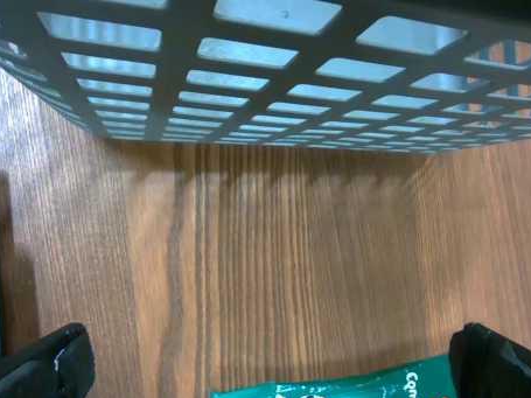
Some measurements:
Depth aside, aligning with the green packet located at column 406, row 392 needs a move of 12.0cm to the right and 22.9cm down.
The axial distance from the jaws to the green packet located at column 406, row 392 is 16.6cm.
